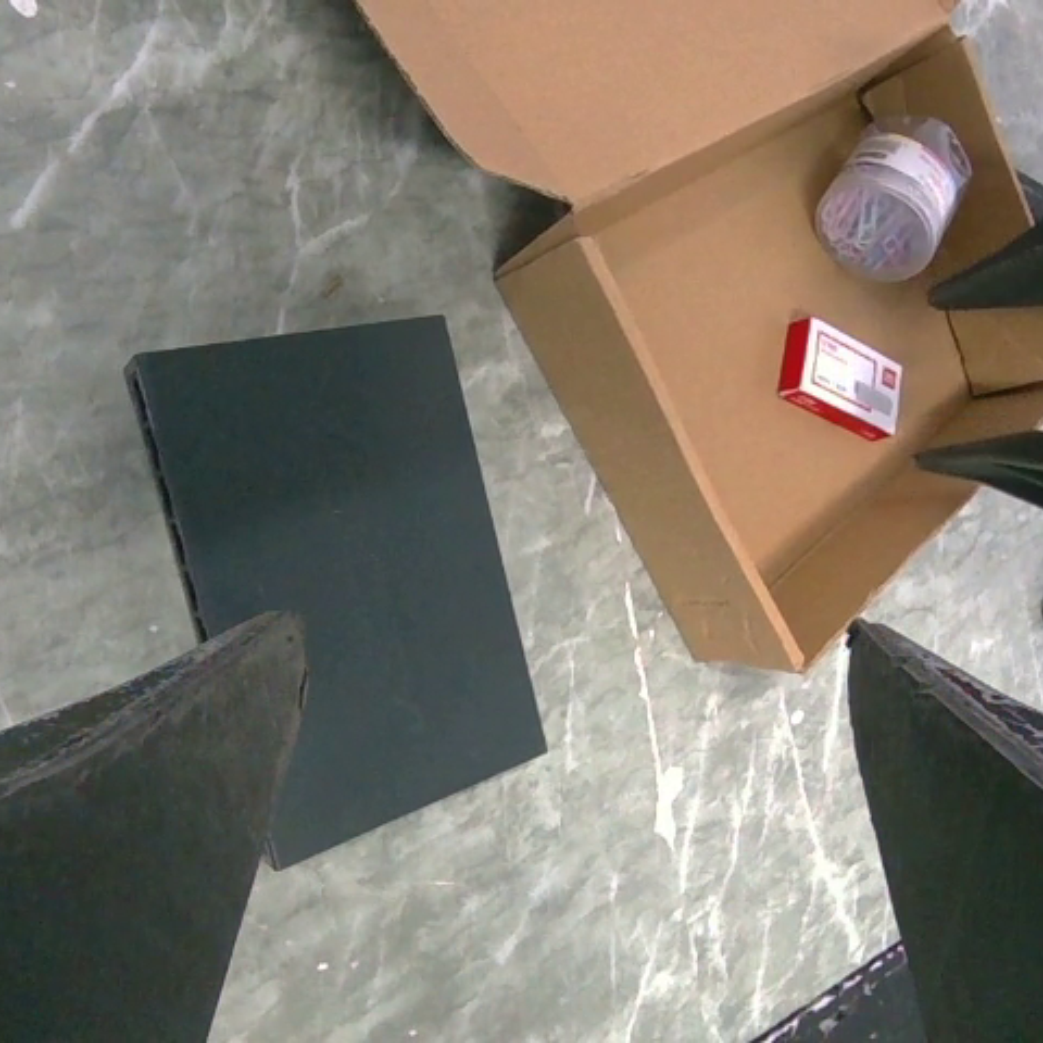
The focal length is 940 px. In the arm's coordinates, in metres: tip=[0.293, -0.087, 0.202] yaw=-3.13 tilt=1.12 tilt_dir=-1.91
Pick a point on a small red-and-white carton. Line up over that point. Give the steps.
Small red-and-white carton: pixel (839, 379)
Where the gripper would land: (253, 634)
Offset right in the picture: about 0.257 m
Offset up in the picture: about 0.125 m
Picture right, in the arm's axes = (cos(yaw), sin(yaw)) = (cos(-3.13), sin(-3.13)) = (-1.000, -0.012)
Picture up, in the arm's axes = (-sin(yaw), cos(yaw)) = (0.012, -1.000)
Move = offset right * picture right + offset up * picture up = 0.257 * (-1.000, -0.012) + 0.125 * (0.012, -1.000) = (-0.256, -0.128) m
New position = tip + move = (0.293, -0.087) + (-0.256, -0.128) = (0.037, -0.215) m
Length of the move = sqrt((-0.256)^2 + (-0.128)^2) = 0.286 m
Already lined up (within 0.02 m)? 0.286 >= 0.02, so no
